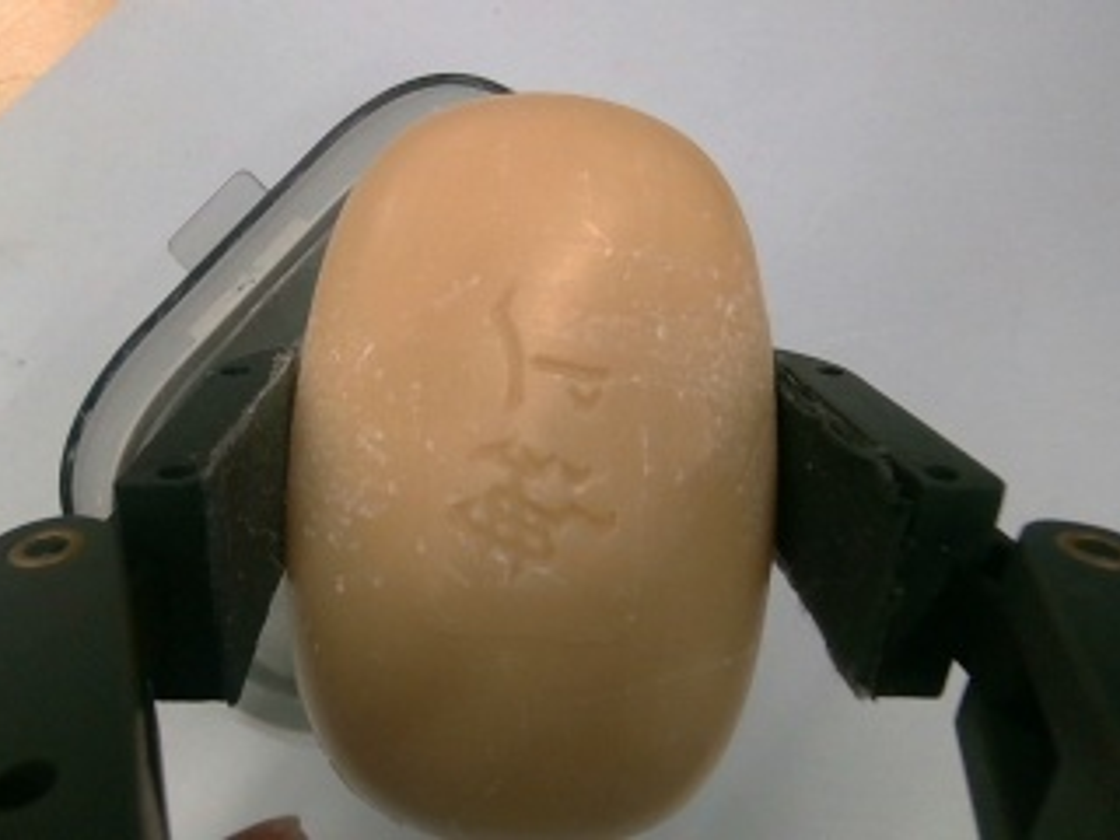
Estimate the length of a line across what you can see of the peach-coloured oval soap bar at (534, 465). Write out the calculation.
Actual size ≈ 5.8 cm
Edges: (292, 465), (771, 465)
Apparent size = 771 − 292 = 479 px
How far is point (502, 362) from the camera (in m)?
0.081
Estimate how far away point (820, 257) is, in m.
0.203
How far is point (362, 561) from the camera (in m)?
0.082
